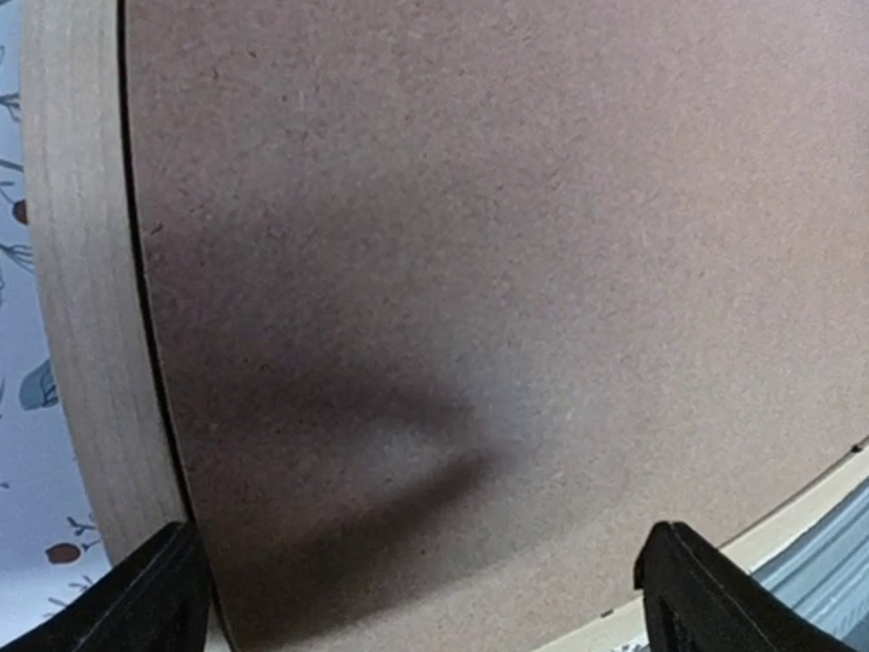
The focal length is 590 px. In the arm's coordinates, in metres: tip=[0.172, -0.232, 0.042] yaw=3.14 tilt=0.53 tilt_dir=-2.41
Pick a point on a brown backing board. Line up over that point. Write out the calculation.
Brown backing board: at (527, 158)
Where the gripper would land: (387, 507)
Error right in the image ~ 0.033 m
Error up in the image ~ 0.070 m
Image right, in the arm's axes = (cos(yaw), sin(yaw)) = (cos(3.14), sin(3.14)) = (-1.000, 0.002)
Image up, in the arm's axes = (-sin(yaw), cos(yaw)) = (-0.002, -1.000)
Move = error right * image right + error up * image up = 0.033 * (-1.000, 0.002) + 0.070 * (-0.002, -1.000) = (-0.033, -0.070) m
New position = tip + move = (0.172, -0.232) + (-0.033, -0.070) = (0.139, -0.302) m
Distance to move = sqrt((-0.033)**2 + (-0.070)**2) = 0.077 m
Lined up before the move (within 0.02 m)? 0.077 >= 0.02, so no
